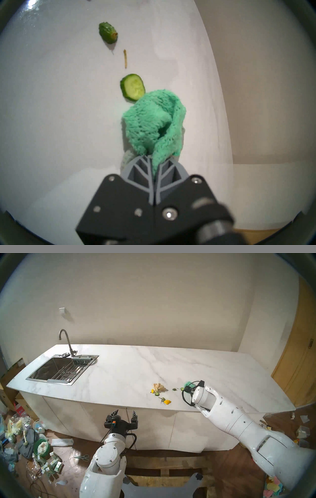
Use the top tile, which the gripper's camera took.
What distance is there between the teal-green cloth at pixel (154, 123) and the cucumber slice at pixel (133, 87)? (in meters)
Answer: Roughly 0.044 m
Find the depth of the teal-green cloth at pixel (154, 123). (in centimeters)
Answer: Roughly 10.1 cm
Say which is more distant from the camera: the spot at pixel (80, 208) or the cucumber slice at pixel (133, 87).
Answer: The cucumber slice at pixel (133, 87)
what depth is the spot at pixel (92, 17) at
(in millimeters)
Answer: Roughly 89 mm
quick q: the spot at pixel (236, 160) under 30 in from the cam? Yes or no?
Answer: No
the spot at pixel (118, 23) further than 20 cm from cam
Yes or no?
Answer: No
